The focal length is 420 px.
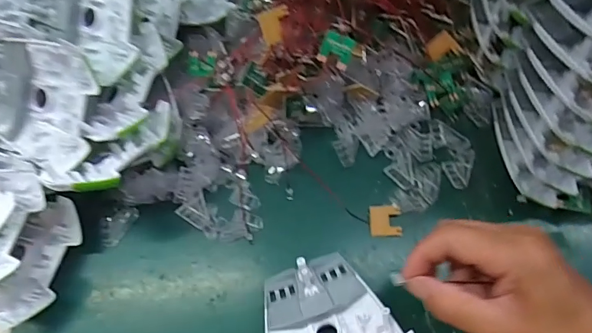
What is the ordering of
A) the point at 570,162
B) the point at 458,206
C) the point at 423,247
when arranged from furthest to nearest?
the point at 458,206
the point at 570,162
the point at 423,247

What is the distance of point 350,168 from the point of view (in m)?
0.387

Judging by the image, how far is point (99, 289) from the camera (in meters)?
0.351

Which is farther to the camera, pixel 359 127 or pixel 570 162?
pixel 359 127

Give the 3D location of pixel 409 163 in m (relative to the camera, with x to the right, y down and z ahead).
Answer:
(0.103, -0.002, 0.384)

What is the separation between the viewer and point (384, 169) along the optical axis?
38.3cm

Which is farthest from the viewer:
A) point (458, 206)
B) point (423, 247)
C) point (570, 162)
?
point (458, 206)

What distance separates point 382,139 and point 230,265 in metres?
0.176

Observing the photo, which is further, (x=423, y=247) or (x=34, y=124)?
(x=34, y=124)

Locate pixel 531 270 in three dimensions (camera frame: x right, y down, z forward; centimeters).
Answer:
(12.5, 5.5, 22.4)

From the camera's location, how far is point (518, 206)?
375 millimetres

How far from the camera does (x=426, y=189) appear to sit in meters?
0.374

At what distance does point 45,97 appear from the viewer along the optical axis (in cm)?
33.4

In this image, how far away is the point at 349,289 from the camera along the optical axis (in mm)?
330

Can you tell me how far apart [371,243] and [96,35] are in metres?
0.290

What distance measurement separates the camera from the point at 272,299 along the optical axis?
0.337m

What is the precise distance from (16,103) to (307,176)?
246 mm

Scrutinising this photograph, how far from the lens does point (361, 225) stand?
1.203 feet

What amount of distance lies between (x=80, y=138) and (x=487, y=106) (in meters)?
0.357

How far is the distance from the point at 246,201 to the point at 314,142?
84 millimetres

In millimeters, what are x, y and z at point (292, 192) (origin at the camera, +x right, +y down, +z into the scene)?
(-3, 23, 376)

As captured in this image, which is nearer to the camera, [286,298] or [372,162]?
[286,298]

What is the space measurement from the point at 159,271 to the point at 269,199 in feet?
0.367
